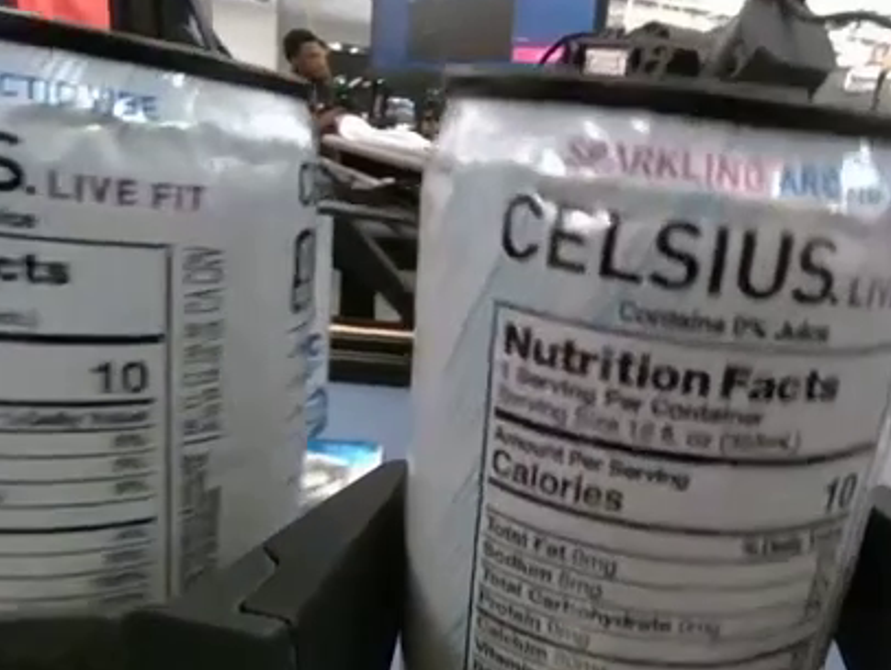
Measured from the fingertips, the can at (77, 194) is seventy-nine millimetres away.
